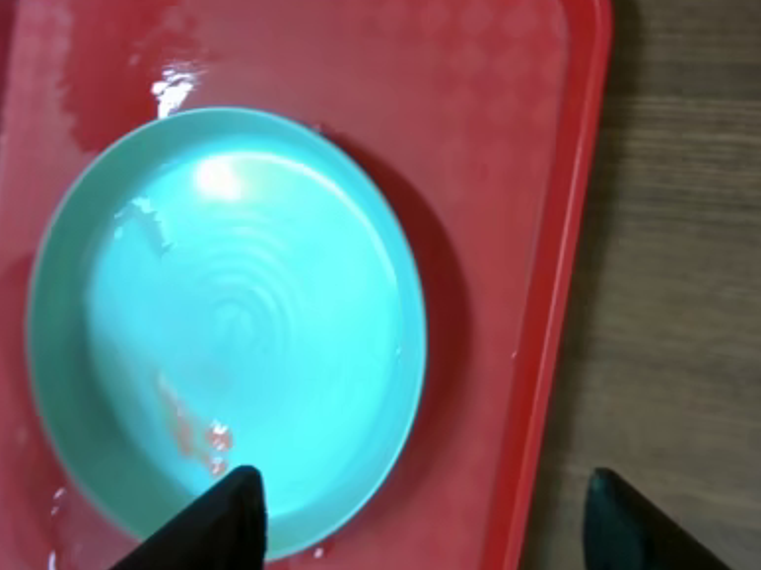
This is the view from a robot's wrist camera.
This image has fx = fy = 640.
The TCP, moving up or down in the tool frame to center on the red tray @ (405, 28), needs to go 51 mm up.
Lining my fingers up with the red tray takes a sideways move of 9 mm to the left.
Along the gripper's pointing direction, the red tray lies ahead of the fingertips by 201 mm.
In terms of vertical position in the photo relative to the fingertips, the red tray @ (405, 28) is further up.
